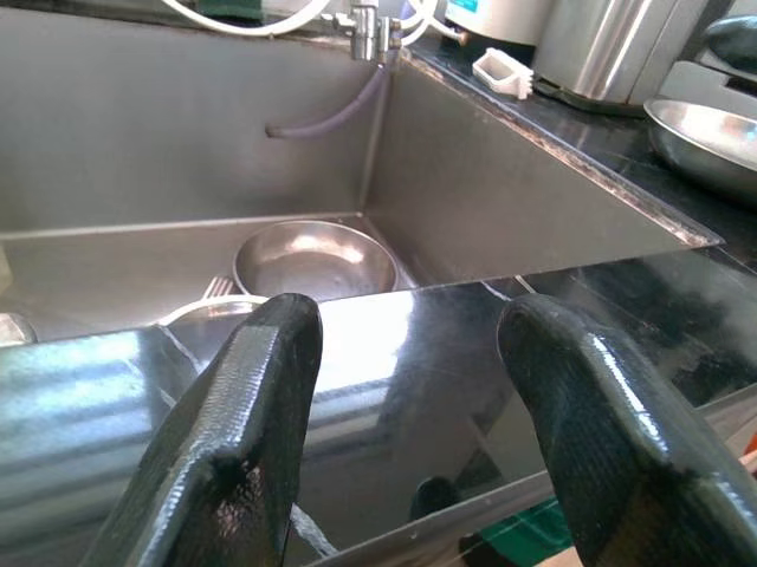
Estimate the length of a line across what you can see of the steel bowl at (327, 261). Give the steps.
Real size ≈ 17.1 cm
Edge pixels: (235, 261), (393, 261)
Apparent size = 393 - 235 = 158 px
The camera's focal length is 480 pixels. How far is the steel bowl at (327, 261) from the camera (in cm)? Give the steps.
Depth = focal length · real size / apparent size = 480 · 17.1 / 158 = 51.9 cm
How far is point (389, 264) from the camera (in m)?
0.539
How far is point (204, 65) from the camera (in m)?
0.466
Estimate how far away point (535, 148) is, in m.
0.382
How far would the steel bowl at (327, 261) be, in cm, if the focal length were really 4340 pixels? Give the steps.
Depth = focal length · real size / apparent size = 4340 · 17.1 / 158 = 469.7 cm
